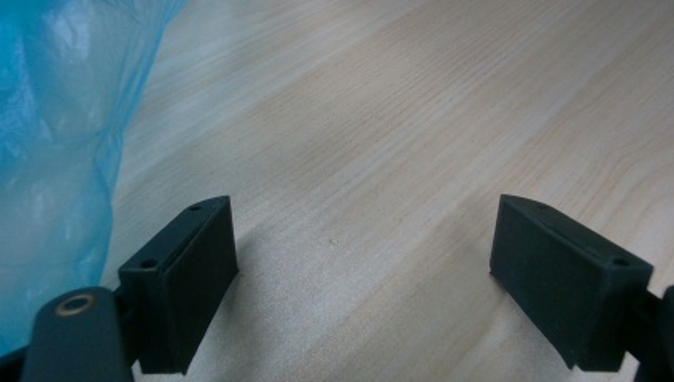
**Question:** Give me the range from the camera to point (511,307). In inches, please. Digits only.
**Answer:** 3.9

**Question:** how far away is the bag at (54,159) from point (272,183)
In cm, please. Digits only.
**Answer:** 8.1

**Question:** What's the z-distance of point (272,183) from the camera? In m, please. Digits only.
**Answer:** 0.120

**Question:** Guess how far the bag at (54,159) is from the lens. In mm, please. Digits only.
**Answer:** 125

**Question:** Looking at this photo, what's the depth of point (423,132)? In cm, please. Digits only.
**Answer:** 13.2

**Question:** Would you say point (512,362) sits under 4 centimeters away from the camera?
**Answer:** no

